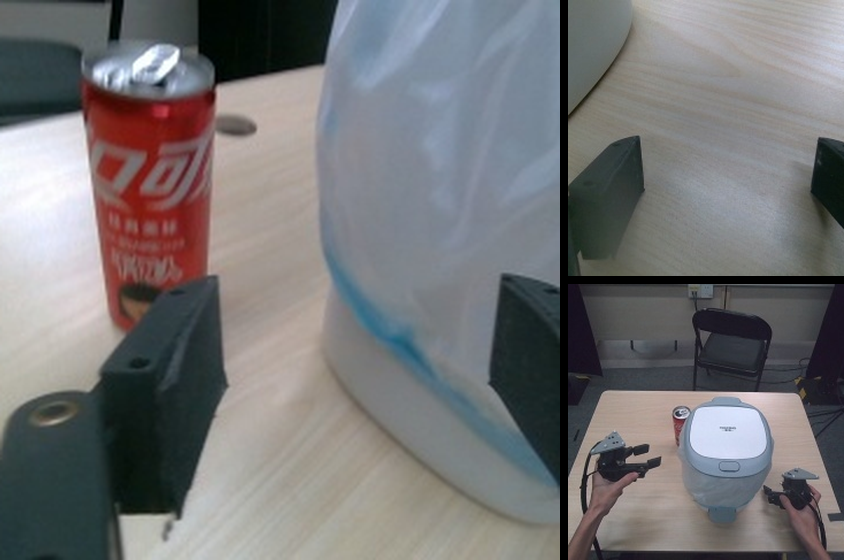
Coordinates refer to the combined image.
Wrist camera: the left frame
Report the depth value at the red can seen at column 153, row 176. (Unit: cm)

About 22 cm.

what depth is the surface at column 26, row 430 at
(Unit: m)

About 0.07 m.

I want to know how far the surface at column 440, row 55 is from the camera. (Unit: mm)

About 137 mm.

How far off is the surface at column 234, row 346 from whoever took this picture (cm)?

About 30 cm.

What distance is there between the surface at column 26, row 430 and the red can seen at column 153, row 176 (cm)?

About 17 cm.

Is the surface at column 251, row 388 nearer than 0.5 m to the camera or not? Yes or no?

Yes.

